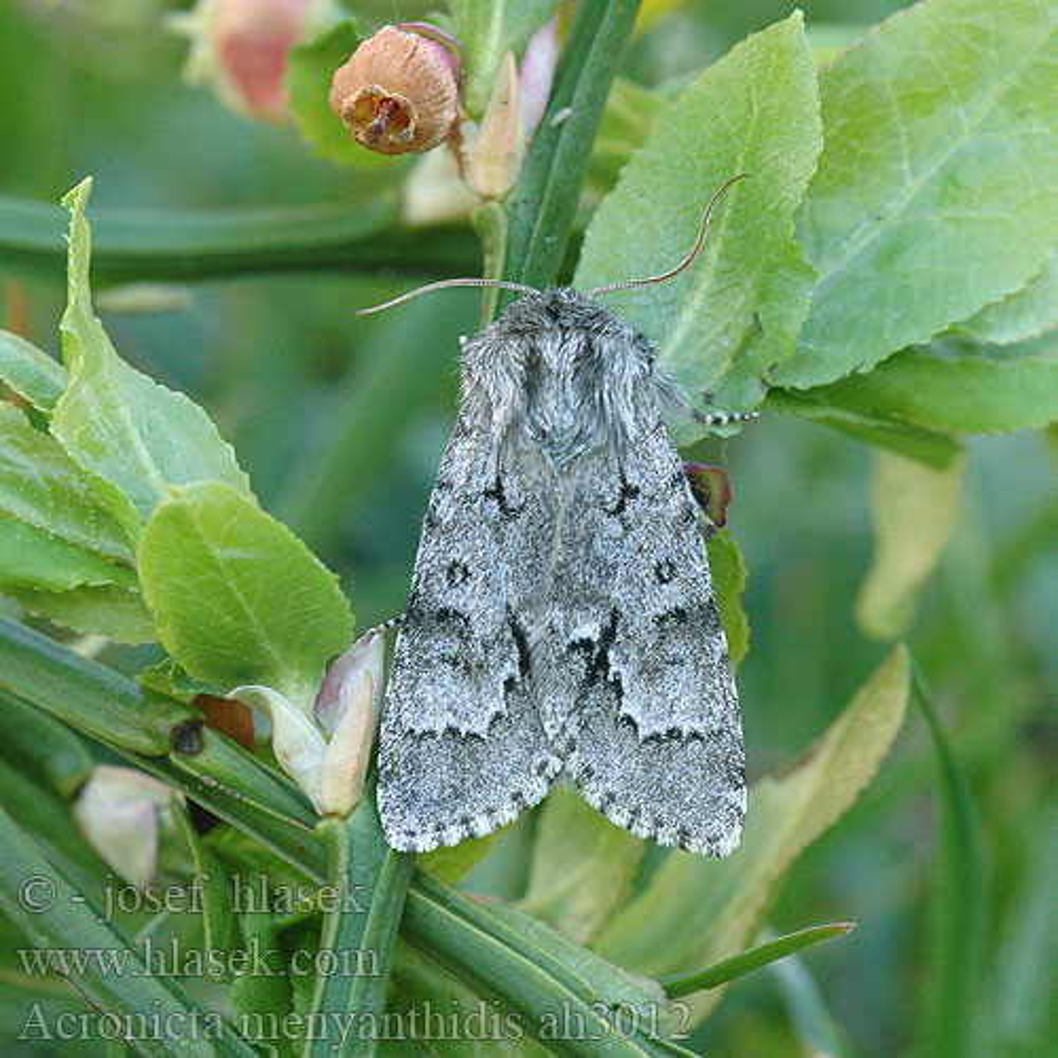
Do you know how wide the pale green leaf @ (745, 225) is in cm? Tell me briefly.
Around 0.7cm across.
